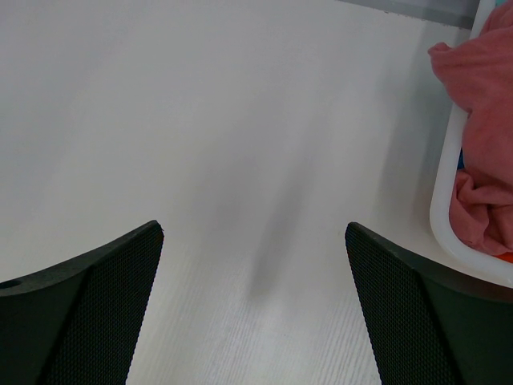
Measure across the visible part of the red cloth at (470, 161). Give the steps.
Actual size: about 15.9 cm
Endpoints: (470, 40), (470, 246)
Size in pixels = 246 - 40 = 206 px
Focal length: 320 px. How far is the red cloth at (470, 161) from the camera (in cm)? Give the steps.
Depth = focal length * actual size / size in pixels = 320 * 15.9 / 206 = 24.7 cm
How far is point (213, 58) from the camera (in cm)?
42.3
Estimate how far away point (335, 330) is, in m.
0.32
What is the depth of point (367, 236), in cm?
12.7
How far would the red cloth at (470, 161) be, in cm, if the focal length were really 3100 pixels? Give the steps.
Depth = focal length * actual size / size in pixels = 3100 * 15.9 / 206 = 239.3 cm
